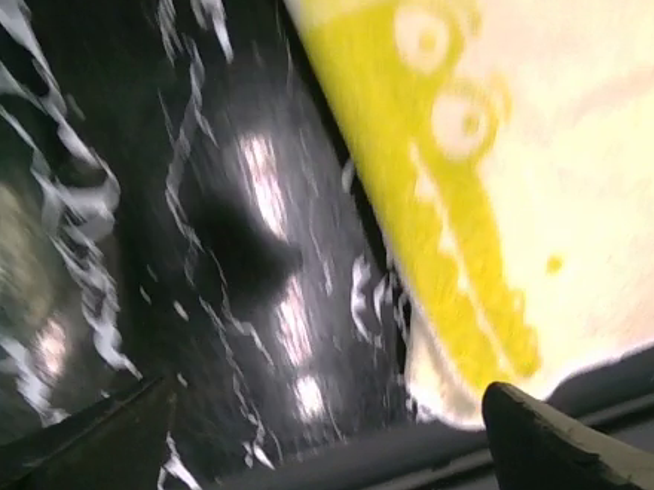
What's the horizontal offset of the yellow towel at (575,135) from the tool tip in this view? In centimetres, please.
11.0 cm right

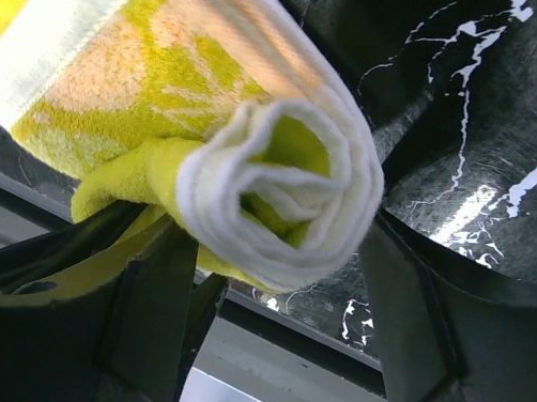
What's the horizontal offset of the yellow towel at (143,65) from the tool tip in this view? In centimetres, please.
3.9 cm left

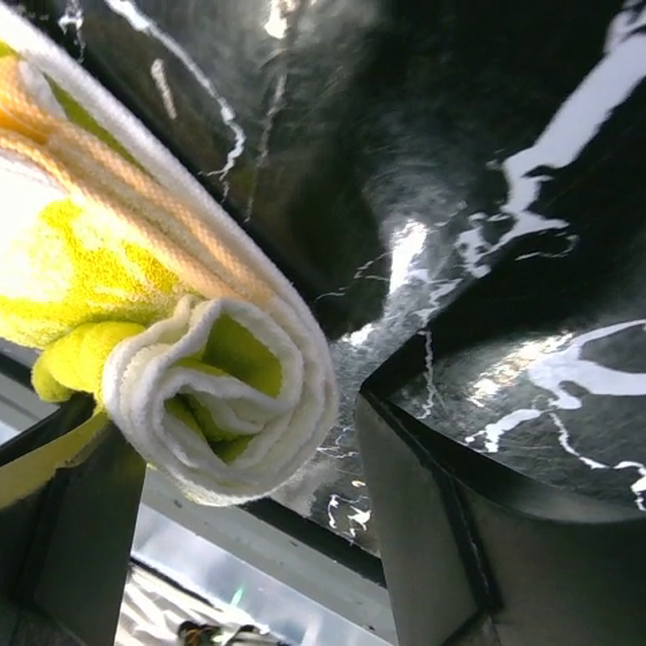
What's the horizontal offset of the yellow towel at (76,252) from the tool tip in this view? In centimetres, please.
4.3 cm left

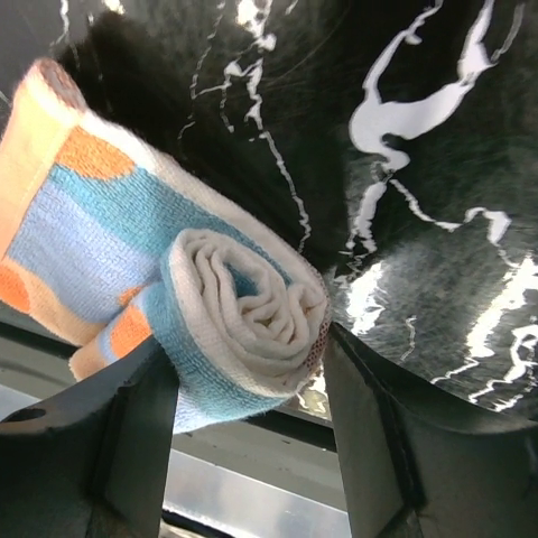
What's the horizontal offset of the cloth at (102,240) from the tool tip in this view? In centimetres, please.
4.7 cm left

